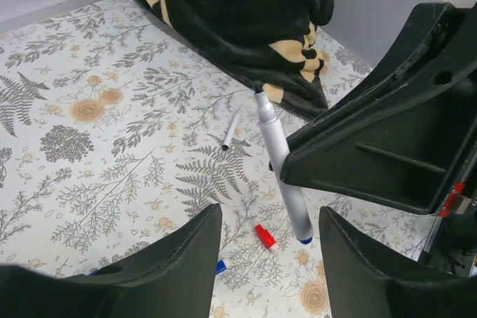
toward the red cap @ <267, 240>, the camera-relative depth direction for the white pen @ <269, 123>: farther
Sliding the white pen @ <269, 123> over to the red cap @ <267, 240> would move it in the image in this vertical direction: down.
